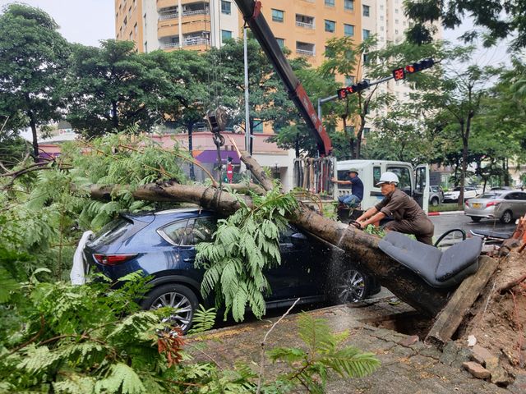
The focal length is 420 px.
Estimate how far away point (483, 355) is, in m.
3.689
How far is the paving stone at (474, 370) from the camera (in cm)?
346.1
